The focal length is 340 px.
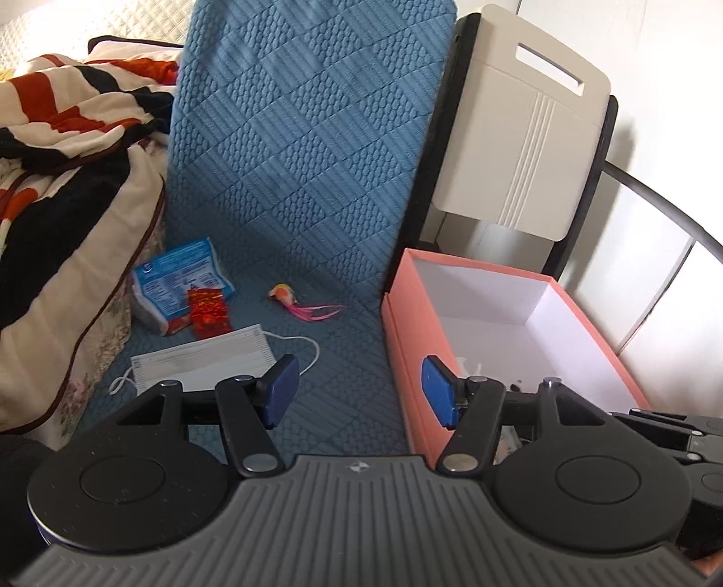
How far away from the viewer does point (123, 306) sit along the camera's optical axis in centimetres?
36.4

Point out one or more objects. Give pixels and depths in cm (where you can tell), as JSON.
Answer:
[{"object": "little bird toy", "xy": [289, 296], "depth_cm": 50.0}, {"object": "blue tissue packet", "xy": [181, 276], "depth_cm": 44.1}, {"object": "blue quilted cover", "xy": [289, 190], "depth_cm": 45.7}, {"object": "white face mask", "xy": [204, 364], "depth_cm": 37.5}, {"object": "striped blanket", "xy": [68, 149]}, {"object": "red packet", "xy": [208, 312], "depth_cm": 43.2}]

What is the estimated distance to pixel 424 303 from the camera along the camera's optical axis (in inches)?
15.96

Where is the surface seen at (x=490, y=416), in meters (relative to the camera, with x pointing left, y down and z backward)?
(-0.032, 0.033, -0.077)

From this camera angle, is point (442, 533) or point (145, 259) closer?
point (442, 533)

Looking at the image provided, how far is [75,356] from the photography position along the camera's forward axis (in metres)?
0.25

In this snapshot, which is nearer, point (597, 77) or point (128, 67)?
point (597, 77)

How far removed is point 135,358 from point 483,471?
0.41m

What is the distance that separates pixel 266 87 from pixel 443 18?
0.25 metres

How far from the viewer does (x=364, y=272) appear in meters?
0.53

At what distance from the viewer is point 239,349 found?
403 mm

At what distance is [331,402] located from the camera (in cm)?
38.8

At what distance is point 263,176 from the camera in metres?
0.44

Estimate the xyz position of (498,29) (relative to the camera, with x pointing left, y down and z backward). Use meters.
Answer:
(-0.198, -0.370, -0.357)

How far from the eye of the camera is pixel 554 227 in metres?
0.54

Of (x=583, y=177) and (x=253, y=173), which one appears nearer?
(x=253, y=173)

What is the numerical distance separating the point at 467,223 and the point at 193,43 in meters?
1.13

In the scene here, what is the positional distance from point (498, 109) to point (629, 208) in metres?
0.37
